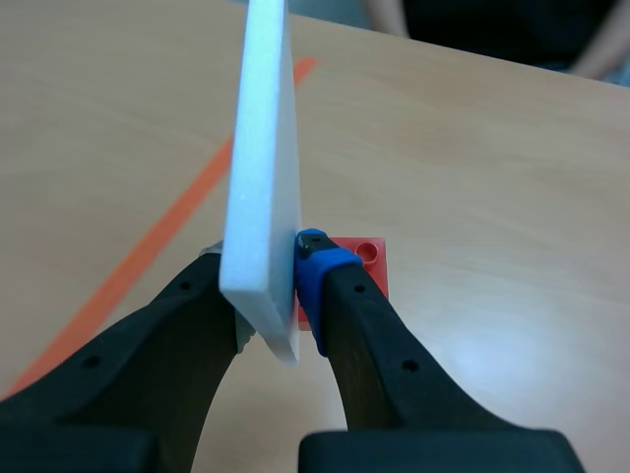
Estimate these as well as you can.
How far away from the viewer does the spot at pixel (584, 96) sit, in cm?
approx. 43.1cm
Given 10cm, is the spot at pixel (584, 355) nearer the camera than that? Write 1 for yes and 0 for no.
0
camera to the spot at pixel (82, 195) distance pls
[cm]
approx. 32.0cm
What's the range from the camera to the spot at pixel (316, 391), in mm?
approx. 232mm
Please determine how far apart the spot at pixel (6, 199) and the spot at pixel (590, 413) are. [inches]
approx. 17.8in
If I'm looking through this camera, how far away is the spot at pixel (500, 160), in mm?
approx. 366mm
